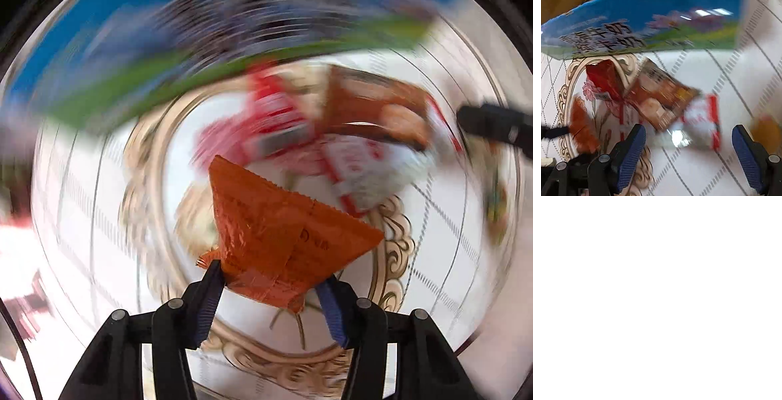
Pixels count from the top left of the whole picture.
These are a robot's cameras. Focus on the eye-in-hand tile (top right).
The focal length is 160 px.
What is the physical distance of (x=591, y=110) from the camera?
0.694 ft

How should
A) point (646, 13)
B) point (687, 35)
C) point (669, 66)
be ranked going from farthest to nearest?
point (669, 66) → point (687, 35) → point (646, 13)

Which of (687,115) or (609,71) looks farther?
(609,71)

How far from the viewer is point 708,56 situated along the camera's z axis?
16.0 centimetres

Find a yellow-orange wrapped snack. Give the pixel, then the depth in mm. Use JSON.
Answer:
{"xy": [765, 132], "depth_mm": 127}

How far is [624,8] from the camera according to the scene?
110mm

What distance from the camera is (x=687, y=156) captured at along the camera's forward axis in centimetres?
15.3

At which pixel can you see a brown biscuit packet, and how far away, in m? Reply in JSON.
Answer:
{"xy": [663, 96], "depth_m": 0.171}

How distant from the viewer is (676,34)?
14.1cm

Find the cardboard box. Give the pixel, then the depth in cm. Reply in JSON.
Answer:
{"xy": [643, 25], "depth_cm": 13.3}

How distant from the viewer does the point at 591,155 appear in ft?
0.552

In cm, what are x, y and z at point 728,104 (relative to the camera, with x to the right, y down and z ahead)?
(6.5, 0.7, 14.5)

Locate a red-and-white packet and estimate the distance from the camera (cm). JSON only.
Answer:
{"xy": [704, 122], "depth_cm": 15.1}

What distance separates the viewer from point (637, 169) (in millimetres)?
176

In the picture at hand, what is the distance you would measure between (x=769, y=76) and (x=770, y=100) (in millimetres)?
24

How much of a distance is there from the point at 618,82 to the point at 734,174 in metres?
0.171

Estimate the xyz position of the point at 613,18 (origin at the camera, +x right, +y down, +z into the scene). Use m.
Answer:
(-0.045, -0.069, 0.125)

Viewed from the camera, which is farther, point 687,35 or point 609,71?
point 609,71

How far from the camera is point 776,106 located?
0.417ft

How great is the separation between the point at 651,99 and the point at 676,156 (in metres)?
0.068

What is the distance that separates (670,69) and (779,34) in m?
0.134
